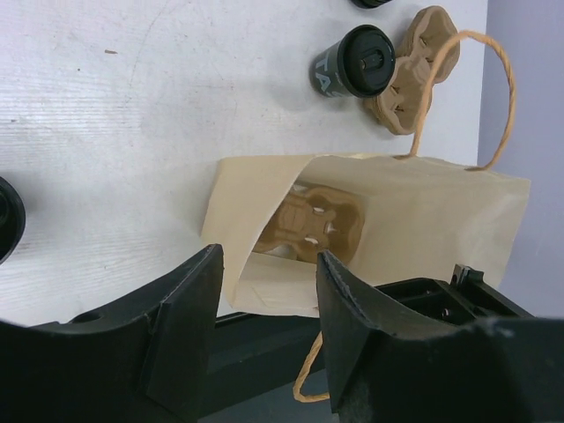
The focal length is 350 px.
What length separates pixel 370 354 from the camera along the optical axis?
0.204 ft

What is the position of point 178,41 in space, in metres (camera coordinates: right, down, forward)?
(-0.123, -0.211, 0.417)

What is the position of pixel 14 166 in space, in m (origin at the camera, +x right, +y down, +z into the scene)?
(-0.275, -0.050, 0.355)

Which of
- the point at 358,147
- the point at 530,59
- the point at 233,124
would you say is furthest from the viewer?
the point at 530,59

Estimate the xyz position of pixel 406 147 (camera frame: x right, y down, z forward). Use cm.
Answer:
(23.4, -12.6, 63.9)

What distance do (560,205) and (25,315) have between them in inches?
35.15

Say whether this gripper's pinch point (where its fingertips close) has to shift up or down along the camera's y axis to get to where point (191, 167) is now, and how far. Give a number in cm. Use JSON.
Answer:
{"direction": "up", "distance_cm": 7.9}

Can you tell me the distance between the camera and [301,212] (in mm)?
481

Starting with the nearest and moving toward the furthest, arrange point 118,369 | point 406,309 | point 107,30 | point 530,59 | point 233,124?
point 118,369 < point 406,309 < point 107,30 < point 233,124 < point 530,59

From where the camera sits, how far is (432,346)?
4.2cm

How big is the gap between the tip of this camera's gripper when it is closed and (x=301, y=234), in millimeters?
338

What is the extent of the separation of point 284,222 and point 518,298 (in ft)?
2.05

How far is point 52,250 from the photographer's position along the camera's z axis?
1.253ft

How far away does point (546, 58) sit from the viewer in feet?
2.19

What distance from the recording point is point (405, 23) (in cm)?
59.6

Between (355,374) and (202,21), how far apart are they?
463mm

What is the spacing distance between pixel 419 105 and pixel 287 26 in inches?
9.53

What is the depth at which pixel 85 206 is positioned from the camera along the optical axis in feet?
1.29

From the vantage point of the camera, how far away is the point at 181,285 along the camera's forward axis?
0.325 feet

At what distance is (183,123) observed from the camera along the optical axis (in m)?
0.43

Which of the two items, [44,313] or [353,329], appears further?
[44,313]

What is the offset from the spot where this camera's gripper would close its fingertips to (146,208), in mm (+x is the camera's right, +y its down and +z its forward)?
(-159, -26, 277)

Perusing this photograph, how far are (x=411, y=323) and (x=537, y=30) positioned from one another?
86.3cm

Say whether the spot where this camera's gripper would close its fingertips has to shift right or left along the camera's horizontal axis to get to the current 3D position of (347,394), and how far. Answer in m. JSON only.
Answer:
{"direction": "right", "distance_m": 0.021}

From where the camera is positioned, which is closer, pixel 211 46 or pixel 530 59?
pixel 211 46

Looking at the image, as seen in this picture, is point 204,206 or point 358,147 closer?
point 204,206

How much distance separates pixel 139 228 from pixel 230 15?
29.6cm
